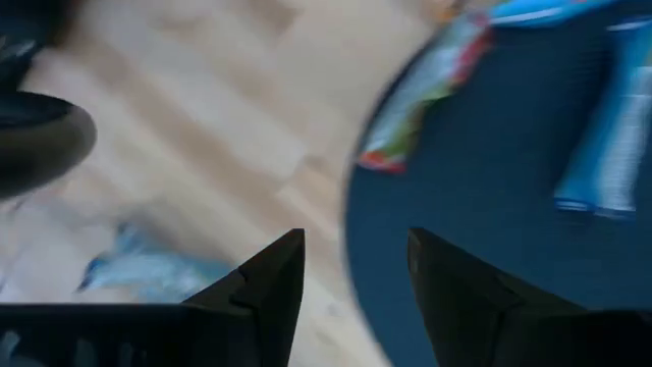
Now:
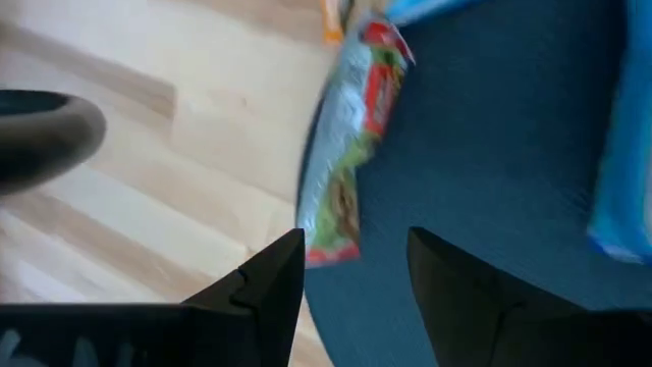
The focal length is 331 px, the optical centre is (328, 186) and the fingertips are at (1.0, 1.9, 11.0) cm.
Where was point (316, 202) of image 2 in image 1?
[396, 116]
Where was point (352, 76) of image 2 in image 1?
[453, 42]
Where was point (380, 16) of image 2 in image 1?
[484, 13]
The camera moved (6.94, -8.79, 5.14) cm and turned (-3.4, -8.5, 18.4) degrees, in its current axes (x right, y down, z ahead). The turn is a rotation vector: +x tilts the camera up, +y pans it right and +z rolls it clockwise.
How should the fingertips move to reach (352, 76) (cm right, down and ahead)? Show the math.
Same point in image 1: (453, 42)
Lens distortion: small
Without the rotation = (453, 42) rotated by (3.4, 8.5, -18.4) degrees = (455, -35)
Disparity in y = -35 - 76 = -111 px
Pixels from centre = -35 - 186 = -221 px
Depth = (focal length * move down - pixels from centre * move ahead) / disparity = (331 * (-8.79) - (-221) * 5.14) / (-111) = (-2909.49 - (-1135.94)) / (-111) = -1773.55 / (-111) = 16.0 cm
Right of the camera = (x - centre x) * depth / focal length = (352 - 328) * 16.0 / 331 = 1.2 cm
Down from the camera = (y - centre y) * depth / focal length = (76 - 186) * 16.0 / 331 = -5.3 cm
From the fingertips = (right, down, depth) - fingertips = (1.2, -5.3, 16.0) - (1.0, 1.9, 11.0) = (0.2, -7.2, 5.0) cm
If I closed now, would that point be between the fingertips? no
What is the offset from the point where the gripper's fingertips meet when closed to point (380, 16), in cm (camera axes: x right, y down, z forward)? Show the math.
Same point in image 1: (484, 13)
Lens distortion: small
Without the rotation = (484, 13) rotated by (3.4, 8.5, -18.4) degrees = (480, -81)
Disparity in x = 480 - 380 = 100 px
Pixels from centre = 480 - 328 = 152 px
Depth = (focal length * move right - pixels from centre * move ahead) / disparity = (331 * 6.94 - 152 * 5.14) / 100 = (2297.14 - 781.28) / 100 = 1515.86 / 100 = 15.2 cm
Right of the camera = (x - centre x) * depth / focal length = (380 - 328) * 15.2 / 331 = 2.4 cm
Down from the camera = (y - centre y) * depth / focal length = (16 - 186) * 15.2 / 331 = -7.8 cm
From the fingertips = (right, down, depth) - fingertips = (2.4, -7.8, 15.2) - (1.0, 1.9, 11.0) = (1.4, -9.7, 4.2) cm
If I closed now, would that point be between the fingertips? no
